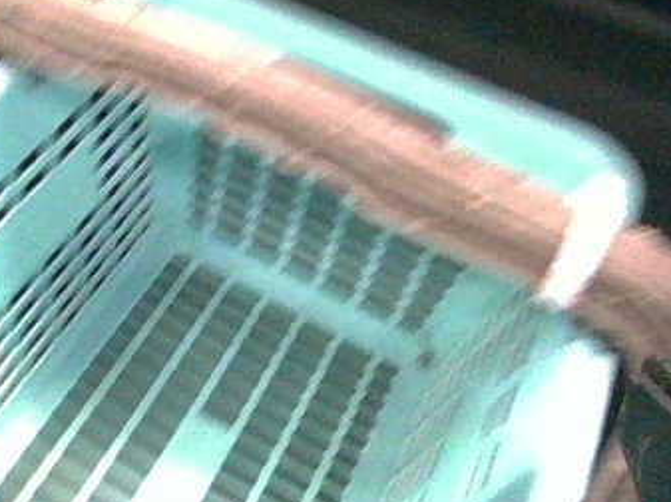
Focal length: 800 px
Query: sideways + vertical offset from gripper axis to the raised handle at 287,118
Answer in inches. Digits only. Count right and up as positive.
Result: (0.3, -1.0)
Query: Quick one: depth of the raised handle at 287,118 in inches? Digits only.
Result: 8.9
